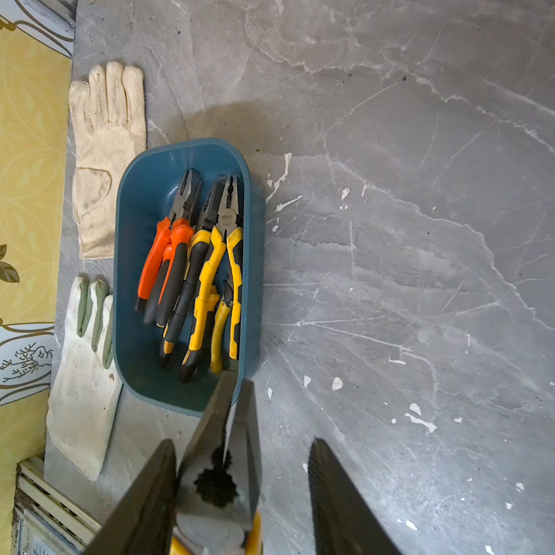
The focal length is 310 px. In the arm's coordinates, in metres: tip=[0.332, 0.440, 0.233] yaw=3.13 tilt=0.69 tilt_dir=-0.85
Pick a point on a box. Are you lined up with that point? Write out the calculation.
Box: at (135, 192)
Where the gripper would land if lowered straight down: (238, 456)
Gap right in the picture ≈ -0.213 m
Gap up in the picture ≈ 0.144 m
Picture right, in the arm's axes = (cos(yaw), sin(yaw)) = (cos(3.13), sin(3.13)) = (-1.000, 0.012)
Picture up, in the arm's axes = (-sin(yaw), cos(yaw)) = (-0.012, -1.000)
Move = gap right × picture right + gap up × picture up = -0.213 × (-1.000, 0.012) + 0.144 × (-0.012, -1.000) = (0.211, -0.147) m
Target = tip + move = (0.332, 0.440) + (0.211, -0.147) = (0.543, 0.293) m
Length of the move = √(0.211² + (-0.147)²) = 0.257 m
Lined up (within 0.02 m)? 0.257 ≥ 0.02, so no
